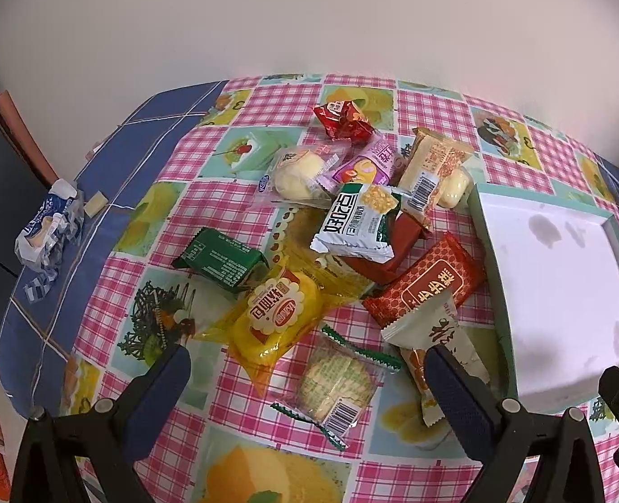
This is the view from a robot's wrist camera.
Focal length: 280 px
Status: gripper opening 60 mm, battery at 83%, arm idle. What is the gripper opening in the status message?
60 mm
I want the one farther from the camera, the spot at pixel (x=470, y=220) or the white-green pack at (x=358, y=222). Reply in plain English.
My answer is the spot at pixel (x=470, y=220).
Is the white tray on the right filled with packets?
No, it's empty
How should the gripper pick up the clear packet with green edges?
Gently, without crushing the contents
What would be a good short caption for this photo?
Assorted wrapped packets on a patterned tablecloth
